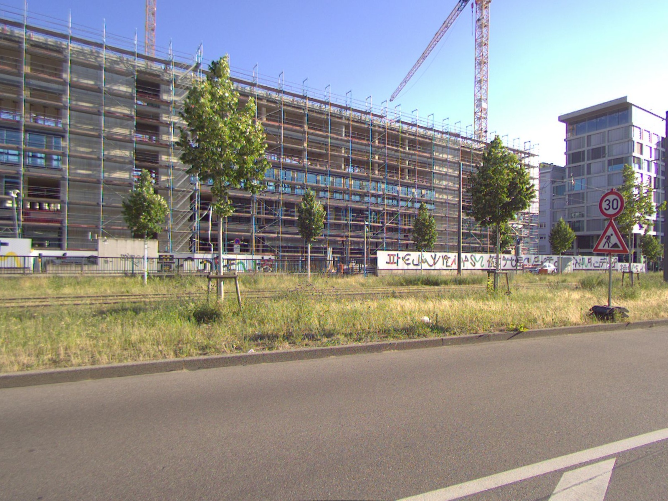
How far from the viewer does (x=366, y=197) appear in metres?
54.4

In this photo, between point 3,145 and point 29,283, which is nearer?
point 29,283

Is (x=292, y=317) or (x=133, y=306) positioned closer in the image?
(x=292, y=317)

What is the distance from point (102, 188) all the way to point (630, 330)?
139 ft

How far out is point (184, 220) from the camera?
4324cm

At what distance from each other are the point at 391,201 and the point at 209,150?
48804 mm

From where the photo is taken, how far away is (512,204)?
14.1 meters

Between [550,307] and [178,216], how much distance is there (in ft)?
129

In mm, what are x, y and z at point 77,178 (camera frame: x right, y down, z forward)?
(-23358, -6316, 38431)

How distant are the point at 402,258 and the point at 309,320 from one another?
42692mm

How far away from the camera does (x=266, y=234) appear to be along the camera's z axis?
4772 cm

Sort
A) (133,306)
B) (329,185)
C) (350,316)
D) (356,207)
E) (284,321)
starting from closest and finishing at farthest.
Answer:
(284,321)
(350,316)
(133,306)
(329,185)
(356,207)

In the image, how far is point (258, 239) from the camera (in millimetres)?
47371

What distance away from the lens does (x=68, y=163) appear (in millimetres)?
38149

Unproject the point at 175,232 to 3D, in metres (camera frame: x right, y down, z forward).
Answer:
(-16.24, -1.79, 42.77)

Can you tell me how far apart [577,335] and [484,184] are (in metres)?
7.94

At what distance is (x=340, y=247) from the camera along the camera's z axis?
5251 centimetres

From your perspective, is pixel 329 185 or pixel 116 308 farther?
pixel 329 185

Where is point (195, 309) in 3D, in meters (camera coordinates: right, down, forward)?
(-3.04, 1.24, 9.11)

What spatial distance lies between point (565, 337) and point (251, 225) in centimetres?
4221

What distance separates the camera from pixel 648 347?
6.63 m

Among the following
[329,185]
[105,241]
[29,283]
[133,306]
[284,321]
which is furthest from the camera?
[329,185]

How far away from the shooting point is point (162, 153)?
138 ft
